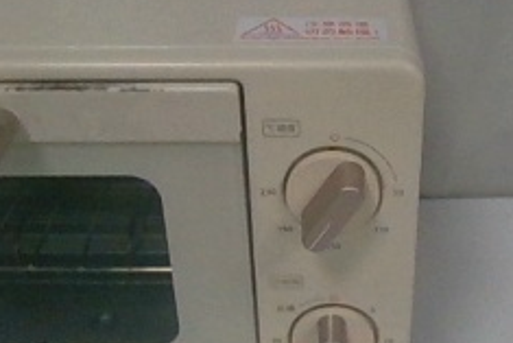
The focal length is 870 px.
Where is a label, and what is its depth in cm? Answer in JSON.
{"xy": [254, 29], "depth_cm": 32.0}
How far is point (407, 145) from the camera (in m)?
0.310
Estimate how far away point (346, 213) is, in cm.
31.5
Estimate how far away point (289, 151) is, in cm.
31.2
